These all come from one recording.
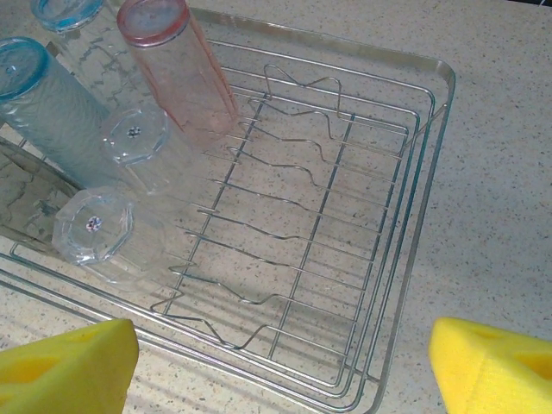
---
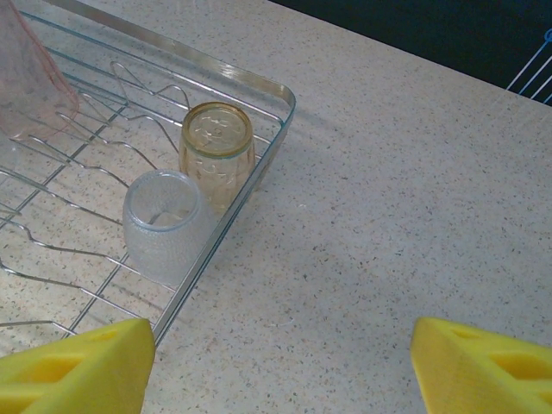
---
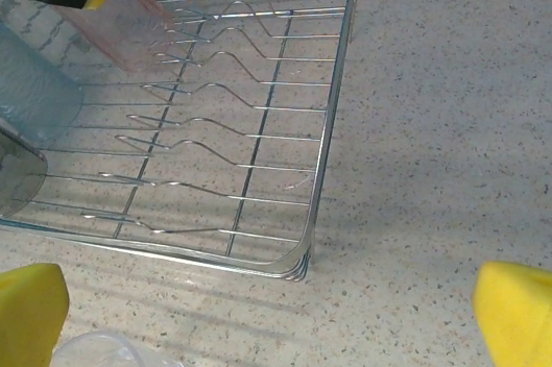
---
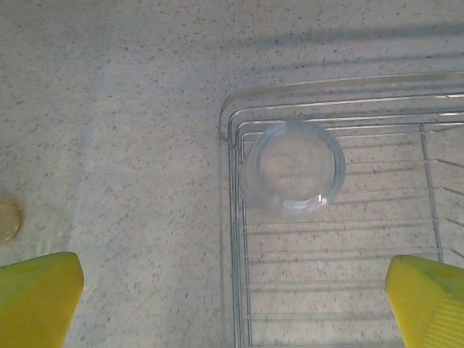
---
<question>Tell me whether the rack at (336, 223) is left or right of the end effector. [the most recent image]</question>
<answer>right</answer>
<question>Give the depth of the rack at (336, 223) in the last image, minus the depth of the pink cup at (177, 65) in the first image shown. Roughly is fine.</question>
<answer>0.05 m</answer>
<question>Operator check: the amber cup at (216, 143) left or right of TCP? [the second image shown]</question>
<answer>left</answer>
